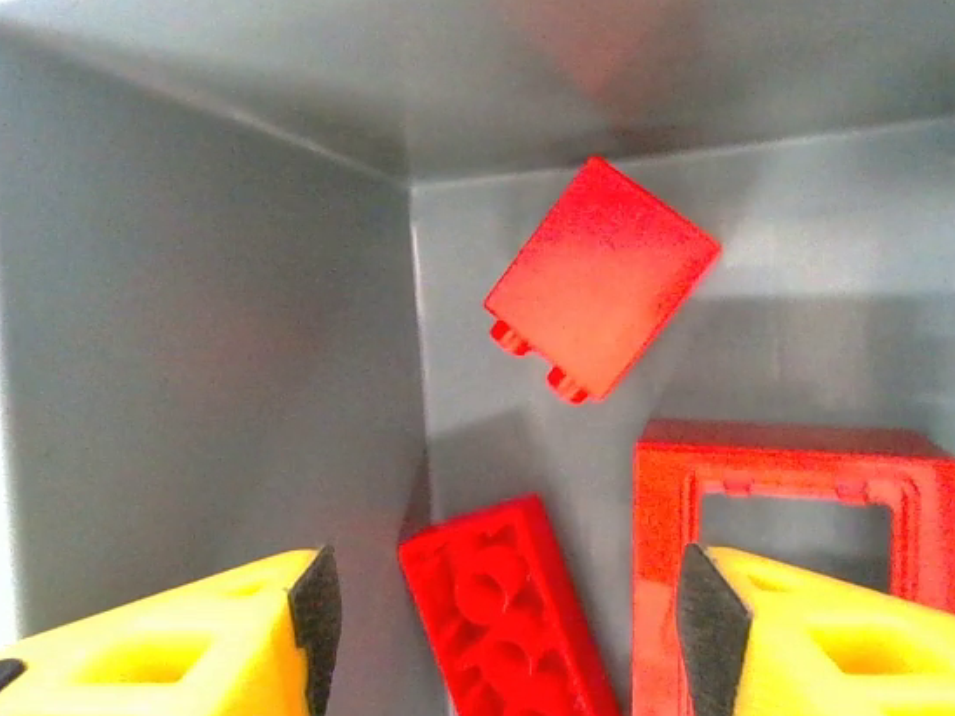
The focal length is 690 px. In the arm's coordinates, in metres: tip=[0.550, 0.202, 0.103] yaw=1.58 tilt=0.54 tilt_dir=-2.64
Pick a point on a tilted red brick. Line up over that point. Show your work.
Tilted red brick: pixel (600, 281)
Spot straight below the gripper: (592, 472)
Gap right in the image ≈ 0.006 m
Gap up in the image ≈ 0.045 m
Image right, in the arm's axes = (cos(yaw), sin(yaw)) = (cos(1.58), sin(1.58)) = (-0.009, 1.000)
Image up, in the arm's axes = (-sin(yaw), cos(yaw)) = (-1.000, -0.009)
Move = gap right · image right + gap up · image up = 0.006 · (-0.009, 1.000) + 0.045 · (-1.000, -0.009) = (-0.045, 0.006) m
Target = tip + move = (0.550, 0.202) + (-0.045, 0.006) = (0.505, 0.208) m
Length of the move = √((-0.045)² + 0.006²) = 0.045 m
Lined up before the move (within 0.02 m)? 0.045 ≥ 0.02, so no
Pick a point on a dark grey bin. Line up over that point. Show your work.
Dark grey bin: pixel (209, 342)
Spot straight below the gripper: (592, 472)
Gap right in the image ≈ -0.046 m
Gap up in the image ≈ 0.033 m
Image right, in the arm's axes = (cos(yaw), sin(yaw)) = (cos(1.58), sin(1.58)) = (-0.009, 1.000)
Image up, in the arm's axes = (-sin(yaw), cos(yaw)) = (-1.000, -0.009)
Move = gap right · image right + gap up · image up = -0.046 · (-0.009, 1.000) + 0.033 · (-1.000, -0.009) = (-0.033, -0.046) m
Target = tip + move = (0.550, 0.202) + (-0.033, -0.046) = (0.517, 0.156) m
Length of the move = √((-0.033)² + (-0.046)²) = 0.057 m
Lined up before the move (within 0.02 m)? 0.057 ≥ 0.02, so no
